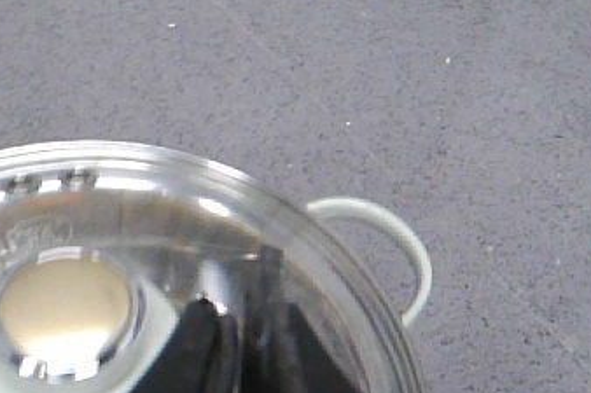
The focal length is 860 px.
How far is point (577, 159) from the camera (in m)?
0.579
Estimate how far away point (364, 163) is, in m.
0.566
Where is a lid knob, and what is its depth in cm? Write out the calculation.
Position in the image: (63, 311)
Edges: (58, 258), (65, 380)
Apparent size = sqrt((65 - 58)**2 + (380 - 258)**2) = 122 px
Real size ~ 3.7 cm
Depth = focal length * real size / apparent size = 860 * 3.7 / 122 = 26.1 cm
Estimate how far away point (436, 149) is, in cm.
57.9
